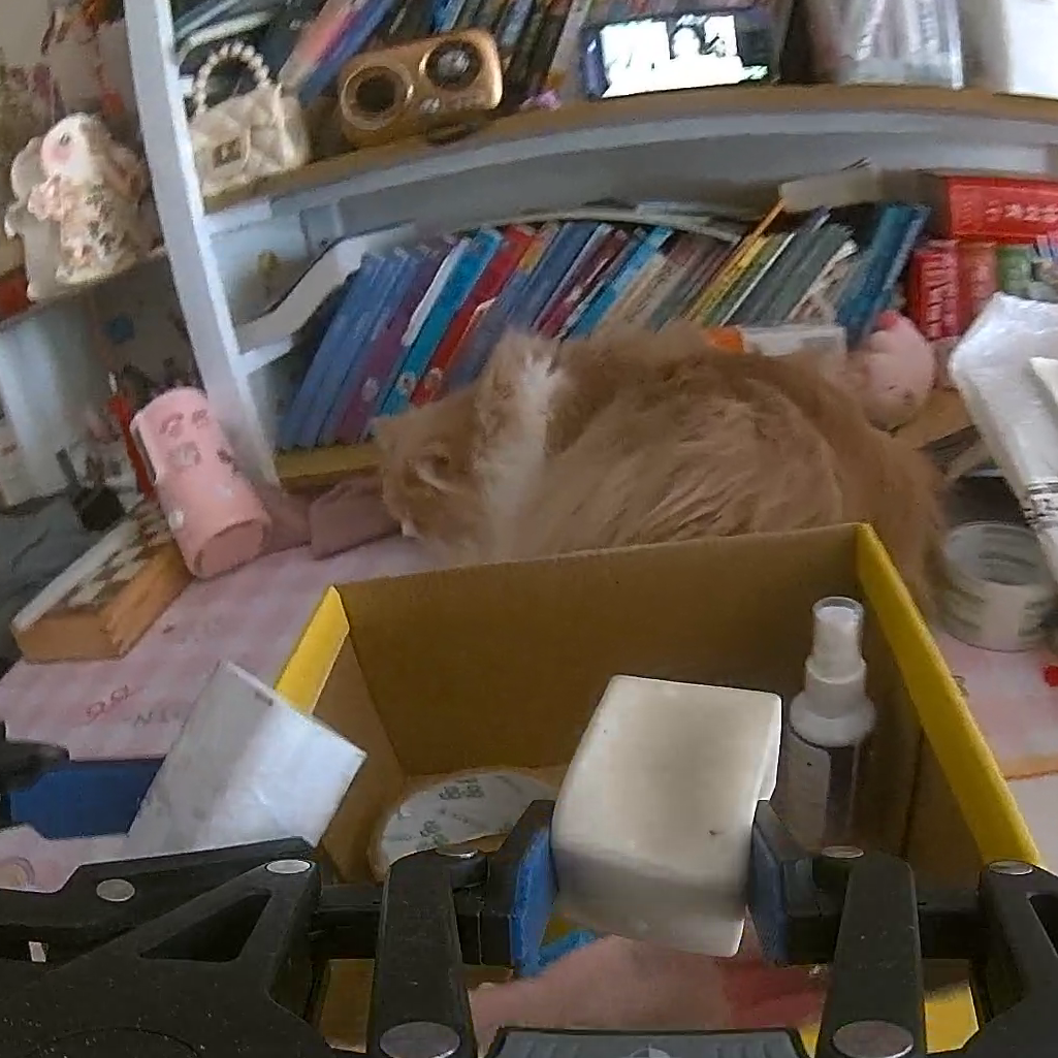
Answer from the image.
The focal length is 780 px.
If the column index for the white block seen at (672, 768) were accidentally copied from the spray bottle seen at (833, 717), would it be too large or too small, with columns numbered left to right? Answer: Too large
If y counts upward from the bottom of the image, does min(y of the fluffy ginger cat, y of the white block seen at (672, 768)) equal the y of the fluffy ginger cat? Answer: No
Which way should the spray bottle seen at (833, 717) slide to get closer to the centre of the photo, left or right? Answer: Left
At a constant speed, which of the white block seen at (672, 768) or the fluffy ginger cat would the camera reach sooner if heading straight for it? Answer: The white block
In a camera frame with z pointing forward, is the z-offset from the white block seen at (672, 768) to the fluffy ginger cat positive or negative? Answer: Positive
